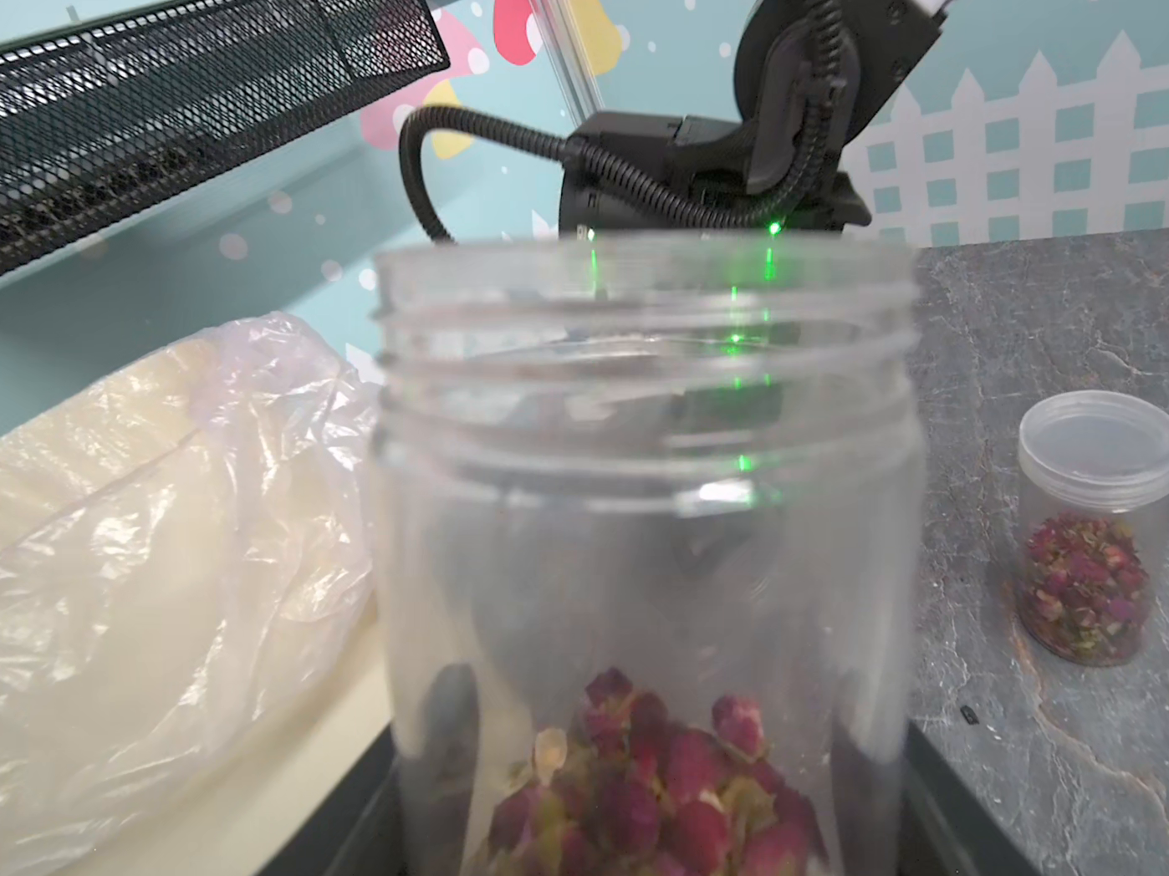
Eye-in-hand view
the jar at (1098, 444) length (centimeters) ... 12.6
